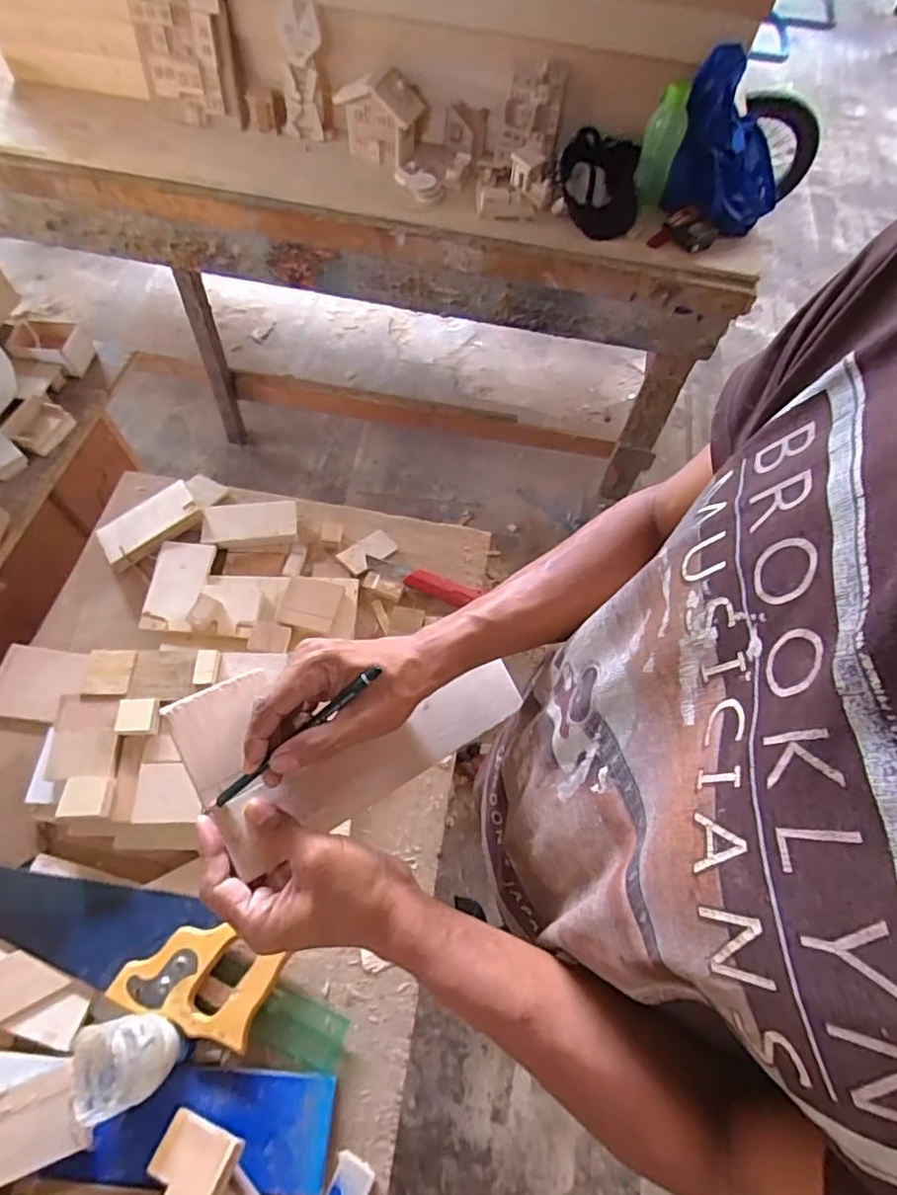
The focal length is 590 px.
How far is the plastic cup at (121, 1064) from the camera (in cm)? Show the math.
Edge pixels: (170, 1022), (79, 1123)
True size: about 11.6 cm
Size in the image = sqrt((170 - 79)^2 + (1123 - 1022)^2) = 136 px
Depth = focal length * true size / size in the image = 590 * 11.6 / 136 = 50.3 cm
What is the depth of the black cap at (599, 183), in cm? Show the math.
Edge pixels: (593, 127), (593, 240)
True size: about 23.2 cm
Size in the image = 240 - 127 = 113 px
Depth = focal length * true size / size in the image = 590 * 23.2 / 113 = 121.1 cm
